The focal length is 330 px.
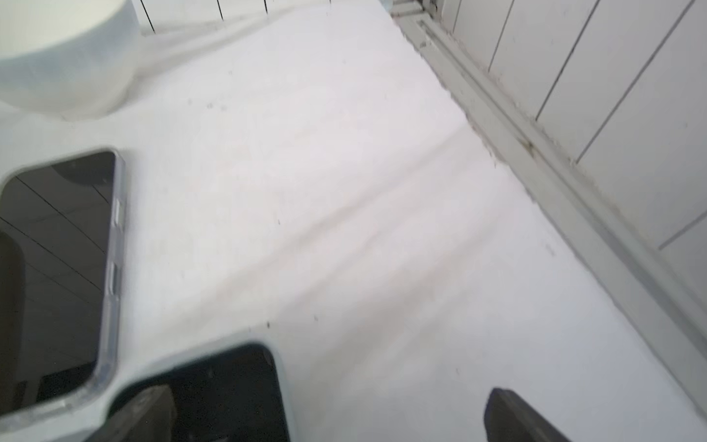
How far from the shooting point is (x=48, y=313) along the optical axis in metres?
0.152

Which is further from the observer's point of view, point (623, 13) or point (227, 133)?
point (623, 13)

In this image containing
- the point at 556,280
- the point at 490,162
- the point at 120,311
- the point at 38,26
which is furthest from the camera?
the point at 38,26

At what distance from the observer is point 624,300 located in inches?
6.94

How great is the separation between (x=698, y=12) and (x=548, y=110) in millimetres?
94

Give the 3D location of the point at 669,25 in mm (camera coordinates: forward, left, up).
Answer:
(241, -215, 125)

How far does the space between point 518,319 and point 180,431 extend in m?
0.156

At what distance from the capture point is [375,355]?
15.1 cm

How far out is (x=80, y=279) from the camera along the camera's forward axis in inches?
6.43

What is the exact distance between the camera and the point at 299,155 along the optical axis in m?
0.224

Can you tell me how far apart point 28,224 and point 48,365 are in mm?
91

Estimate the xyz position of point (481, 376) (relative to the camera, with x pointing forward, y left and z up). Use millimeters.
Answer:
(149, -55, -63)

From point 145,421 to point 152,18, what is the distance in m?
0.407

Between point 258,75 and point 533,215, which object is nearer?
point 533,215

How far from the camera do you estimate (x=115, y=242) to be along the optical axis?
6.92 inches

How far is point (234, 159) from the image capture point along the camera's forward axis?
0.720 feet

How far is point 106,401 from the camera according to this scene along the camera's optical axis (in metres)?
0.133

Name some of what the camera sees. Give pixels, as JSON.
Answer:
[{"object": "metal rail", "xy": [533, 139]}, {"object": "white bowl", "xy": [44, 46]}]
